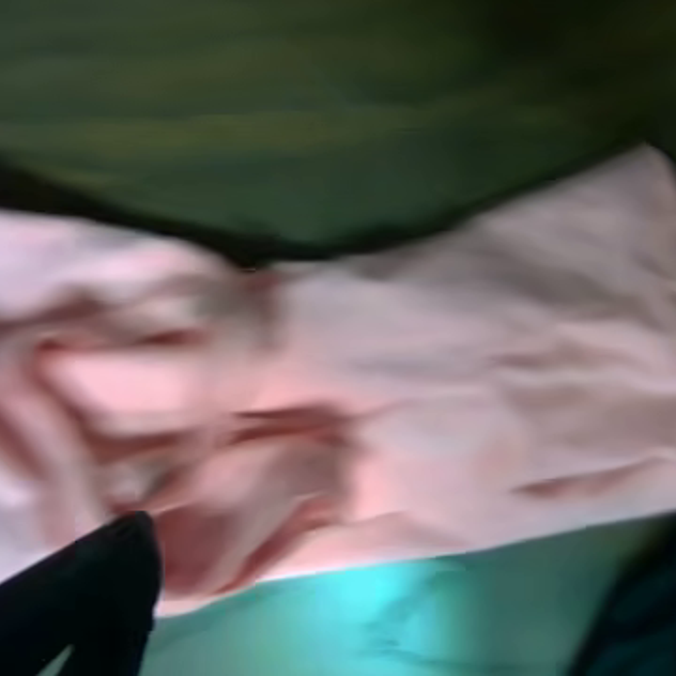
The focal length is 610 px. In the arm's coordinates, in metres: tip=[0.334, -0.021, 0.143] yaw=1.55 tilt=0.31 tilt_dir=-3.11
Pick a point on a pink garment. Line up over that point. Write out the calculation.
Pink garment: at (492, 385)
Going straight down, the gripper lands at: (437, 380)
Error right in the image ~ 0.022 m
Error up in the image ~ -0.002 m
Image right, in the arm's axes = (cos(yaw), sin(yaw)) = (cos(1.55), sin(1.55)) = (0.021, 1.000)
Image up, in the arm's axes = (-sin(yaw), cos(yaw)) = (-1.000, 0.021)
Move = error right * image right + error up * image up = 0.022 * (0.021, 1.000) + (-0.002) * (-1.000, 0.021) = (0.002, 0.022) m
Target = tip + move = (0.334, -0.021) + (0.002, 0.022) = (0.336, 0.001) m
Length of the move = sqrt(0.002**2 + 0.022**2) = 0.022 m
Lined up before moving (within 0.02 m)? 0.022 >= 0.02, so no
